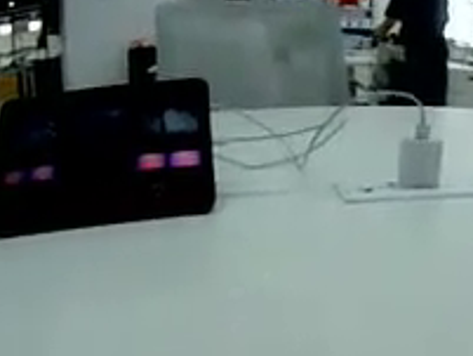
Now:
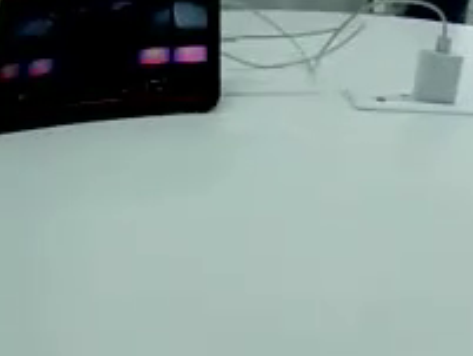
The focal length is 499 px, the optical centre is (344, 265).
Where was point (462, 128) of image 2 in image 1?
[448, 209]
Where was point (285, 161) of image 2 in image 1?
[282, 257]
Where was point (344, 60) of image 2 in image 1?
[331, 153]
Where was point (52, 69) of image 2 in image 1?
[54, 176]
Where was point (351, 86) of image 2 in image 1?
[340, 178]
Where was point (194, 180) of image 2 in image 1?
[197, 279]
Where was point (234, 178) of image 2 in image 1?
[235, 275]
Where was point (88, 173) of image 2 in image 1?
[95, 276]
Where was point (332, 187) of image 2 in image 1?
[329, 278]
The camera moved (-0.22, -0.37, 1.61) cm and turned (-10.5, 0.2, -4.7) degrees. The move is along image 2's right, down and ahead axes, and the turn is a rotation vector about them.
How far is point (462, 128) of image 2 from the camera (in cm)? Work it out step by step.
In image 1: (448, 209)
Lens distortion: too large to triangulate
Depth by eye ≈ 44.8 cm
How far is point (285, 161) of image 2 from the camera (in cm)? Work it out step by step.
In image 1: (282, 257)
Lens distortion: small
With the camera's turn undone = (282, 257) rotated by (10.5, -0.2, 4.7) degrees = (284, 159)
Shift in y = 159 - 161 = -2 px, too small to triangulate
Depth by eye ≈ 34.8 cm
